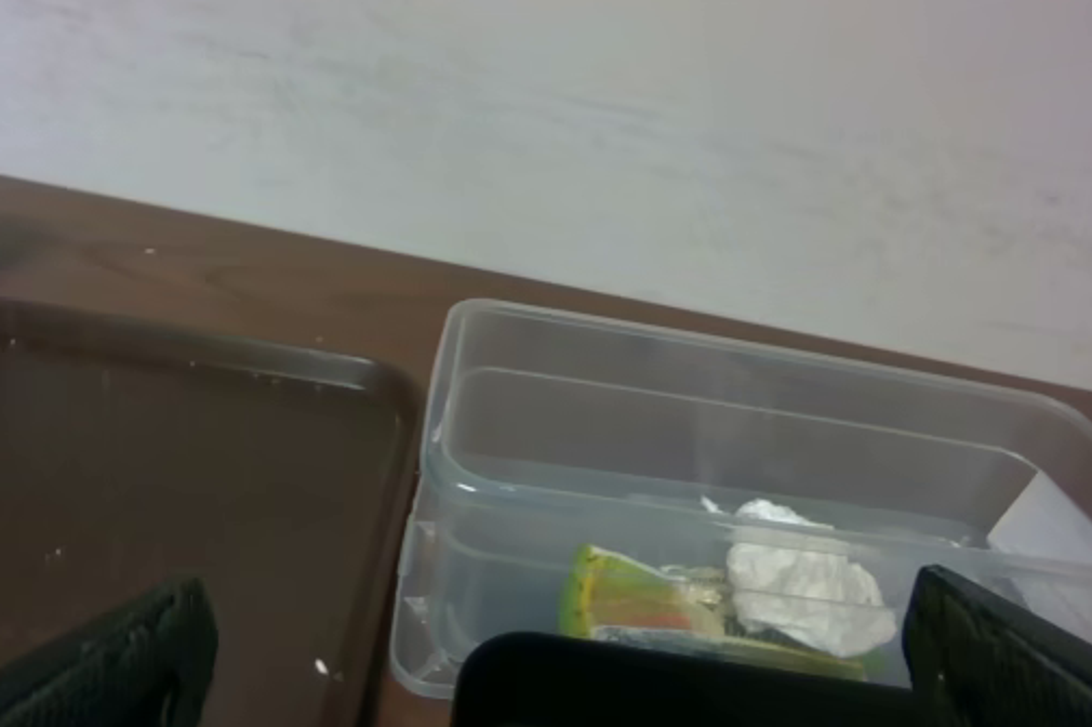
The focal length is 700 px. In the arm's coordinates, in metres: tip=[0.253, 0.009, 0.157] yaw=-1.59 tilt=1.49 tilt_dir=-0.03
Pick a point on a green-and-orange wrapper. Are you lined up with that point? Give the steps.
Green-and-orange wrapper: pixel (649, 596)
Where the gripper would land if lowered vertically: below the picture
Offset right in the picture ~ 0.064 m
Offset up in the picture ~ 0.142 m
Picture right, in the arm's axes = (cos(yaw), sin(yaw)) = (cos(-1.59), sin(-1.59)) = (-0.019, -1.000)
Picture up, in the arm's axes = (-sin(yaw), cos(yaw)) = (1.000, -0.019)
Move = offset right * picture right + offset up * picture up = 0.064 * (-0.019, -1.000) + 0.142 * (1.000, -0.019) = (0.141, -0.067) m
Goal = tip + move = (0.253, 0.009) + (0.141, -0.067) = (0.394, -0.058) m
Distance to move = sqrt(0.141**2 + (-0.067)**2) = 0.156 m
Lined up (within 0.02 m)? 0.156 >= 0.02, so no
